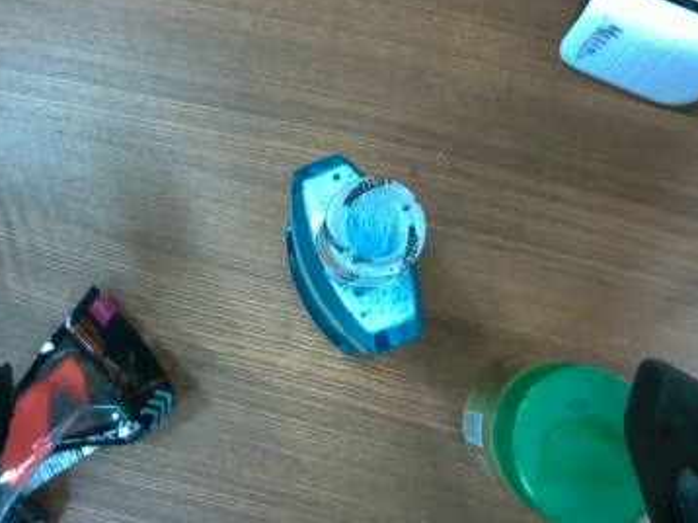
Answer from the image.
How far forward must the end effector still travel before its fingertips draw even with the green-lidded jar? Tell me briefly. Close to 12.2 cm.
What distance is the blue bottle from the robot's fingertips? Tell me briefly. approx 9.9 cm
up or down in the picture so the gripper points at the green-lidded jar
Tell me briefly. Direction: down.
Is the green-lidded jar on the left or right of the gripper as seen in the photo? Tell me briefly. It's right for the green-lidded jar.
